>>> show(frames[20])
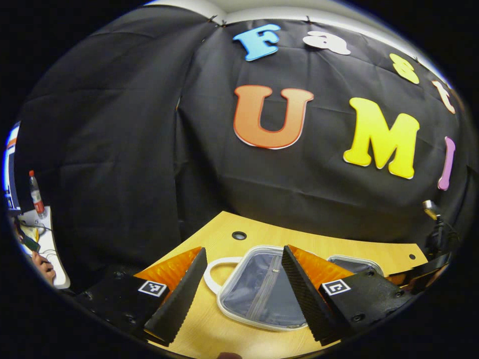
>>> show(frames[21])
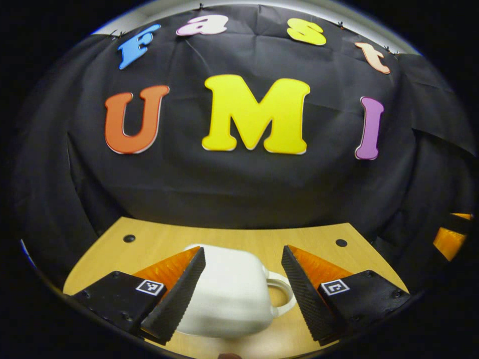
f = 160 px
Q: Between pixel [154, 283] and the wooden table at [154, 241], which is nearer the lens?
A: pixel [154, 283]
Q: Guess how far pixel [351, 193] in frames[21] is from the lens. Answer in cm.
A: 54.2 cm
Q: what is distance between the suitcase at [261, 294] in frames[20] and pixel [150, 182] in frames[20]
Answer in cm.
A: 61.9 cm
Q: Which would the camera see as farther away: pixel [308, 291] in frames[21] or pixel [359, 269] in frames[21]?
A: pixel [359, 269] in frames[21]
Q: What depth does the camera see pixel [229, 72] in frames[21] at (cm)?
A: 40.2 cm
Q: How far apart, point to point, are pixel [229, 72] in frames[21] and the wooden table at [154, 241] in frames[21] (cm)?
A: 69.6 cm
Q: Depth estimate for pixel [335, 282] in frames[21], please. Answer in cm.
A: 6.0 cm
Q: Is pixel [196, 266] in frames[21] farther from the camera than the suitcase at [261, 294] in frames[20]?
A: no
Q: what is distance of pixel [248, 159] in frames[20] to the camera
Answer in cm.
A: 57.5 cm
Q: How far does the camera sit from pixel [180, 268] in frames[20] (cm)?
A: 9.2 cm
